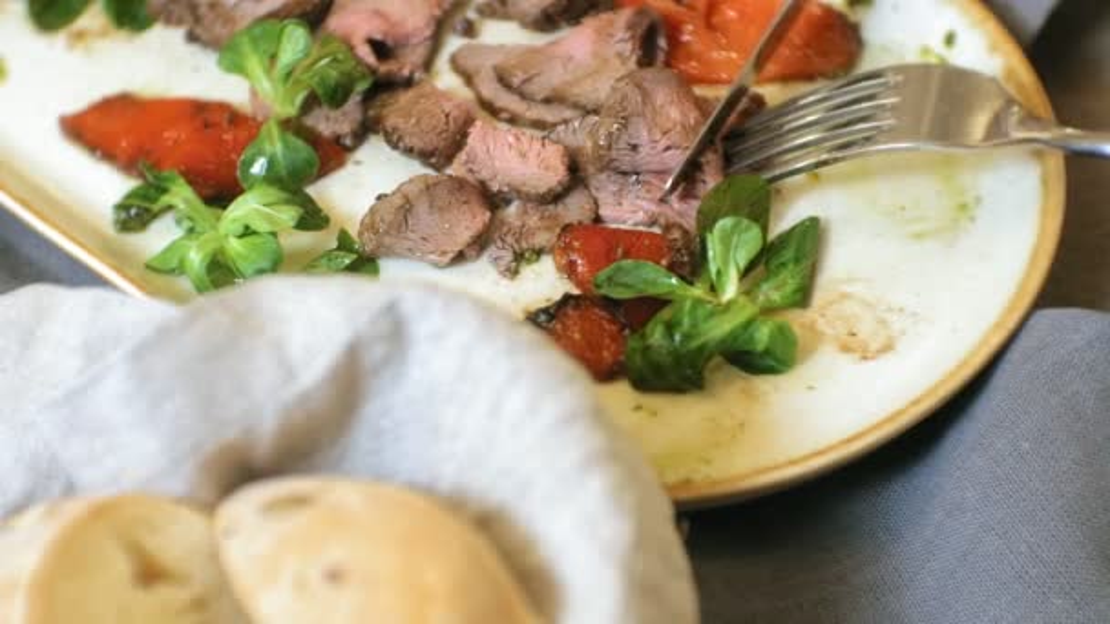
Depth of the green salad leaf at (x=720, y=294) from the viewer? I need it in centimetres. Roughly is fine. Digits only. 41
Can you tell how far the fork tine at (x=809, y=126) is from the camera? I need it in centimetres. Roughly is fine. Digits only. 43
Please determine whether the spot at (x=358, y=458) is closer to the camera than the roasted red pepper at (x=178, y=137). yes
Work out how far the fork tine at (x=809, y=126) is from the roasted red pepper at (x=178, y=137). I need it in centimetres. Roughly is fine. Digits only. 17
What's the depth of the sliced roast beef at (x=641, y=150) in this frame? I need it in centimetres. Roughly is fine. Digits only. 44
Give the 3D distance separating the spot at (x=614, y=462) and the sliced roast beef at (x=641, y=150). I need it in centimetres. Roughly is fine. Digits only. 14
